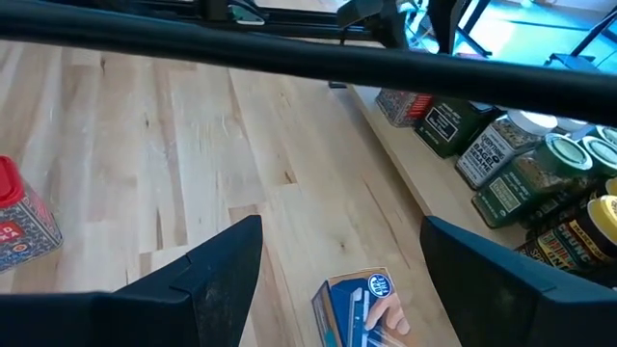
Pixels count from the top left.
(1) Would turning the camera to the left make the white-lidded jar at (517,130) drift toward the edge of the frame?
Solution: yes
(2) From the wrist camera's view, on which side of the gripper, right or left, could another object sit while sharing the white lid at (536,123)'s side?
Solution: right
